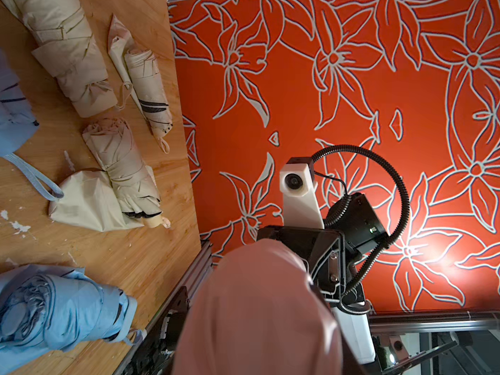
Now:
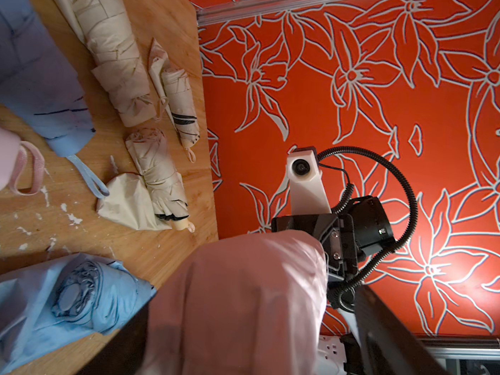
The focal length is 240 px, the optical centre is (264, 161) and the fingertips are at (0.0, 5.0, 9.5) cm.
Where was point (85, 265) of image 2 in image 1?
[33, 280]
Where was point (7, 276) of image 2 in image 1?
out of view
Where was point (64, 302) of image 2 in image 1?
[7, 325]
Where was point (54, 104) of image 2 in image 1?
out of view
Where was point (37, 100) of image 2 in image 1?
out of view
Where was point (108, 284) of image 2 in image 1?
[63, 299]
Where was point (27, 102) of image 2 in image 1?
out of view
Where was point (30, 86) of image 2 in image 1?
out of view
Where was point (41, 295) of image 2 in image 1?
out of view
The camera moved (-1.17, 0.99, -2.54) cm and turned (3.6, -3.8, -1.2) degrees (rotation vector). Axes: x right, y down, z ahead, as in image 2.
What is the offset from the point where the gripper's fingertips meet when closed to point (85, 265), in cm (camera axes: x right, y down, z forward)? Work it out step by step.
In image 1: (33, 280)
Lens distortion: small
Without the rotation = (33, 280) rotated by (-3.6, 3.8, 1.2) degrees = (53, 287)
Shift in x = 53 − 85 = -32 px
Pixels from centre = 53 − 264 = -211 px
Depth = (focal length × move right − pixels from centre × move ahead) / shift = (240 × (-1.17) − (-211) × (-2.54)) / (-32) = (-280.8 − 535.94) / (-32) = -816.74 / (-32) = 25.5 cm
Right of the camera ≈ -19.1 cm
Down from the camera ≈ 10.4 cm
From the fingertips = (right, down, depth) − fingertips = (-19.1, 10.4, 25.5) − (0.0, 5.0, 9.5) = (-19.1, 5.4, 16.0) cm
Between the fingers? no
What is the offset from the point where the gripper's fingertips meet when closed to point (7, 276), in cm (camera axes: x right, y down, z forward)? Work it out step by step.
In image 1: out of view, so can't triangulate
Depth by eye ≈ 20.3 cm
Right of the camera ≈ -21.8 cm
Down from the camera ≈ 9.2 cm
From the fingertips = (right, down, depth) − fingertips = (-21.8, 9.2, 20.3) − (0.0, 5.0, 9.5) = (-21.8, 4.2, 10.8) cm
Between the fingers? no
